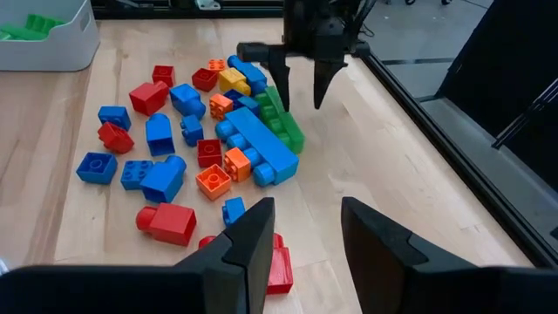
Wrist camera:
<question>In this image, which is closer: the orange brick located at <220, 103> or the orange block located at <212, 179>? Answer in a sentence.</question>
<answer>Of the orange block located at <212, 179> and the orange brick located at <220, 103>, the one nearer the lens is the orange block.</answer>
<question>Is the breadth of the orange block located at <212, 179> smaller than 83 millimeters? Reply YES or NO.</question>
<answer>YES</answer>
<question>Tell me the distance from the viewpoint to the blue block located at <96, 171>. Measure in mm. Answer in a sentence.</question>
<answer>In camera coordinates, the blue block located at <96, 171> has a depth of 336 millimeters.</answer>
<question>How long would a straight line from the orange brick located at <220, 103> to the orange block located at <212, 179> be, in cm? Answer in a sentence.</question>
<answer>Measured in 3D, the distance from the orange brick located at <220, 103> to the orange block located at <212, 179> is 13.1 centimeters.</answer>
